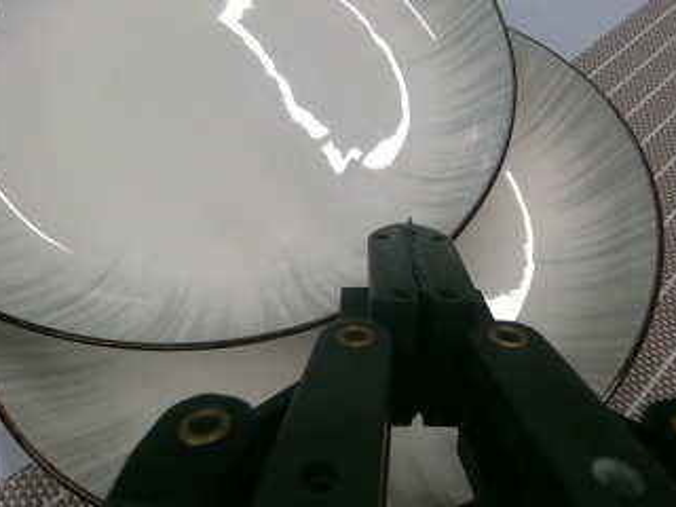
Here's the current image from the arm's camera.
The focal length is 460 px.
What distance is pixel (273, 134) from the camera at?

approx. 16.7 cm

Please tell me the depth of pixel (537, 377) as seen from the camera.

approx. 5.9 cm

What distance separates pixel (134, 303) from the camera?

approx. 11.8 cm

Work out which of pixel (421, 324) and pixel (370, 26) is closer to the camera.

pixel (421, 324)

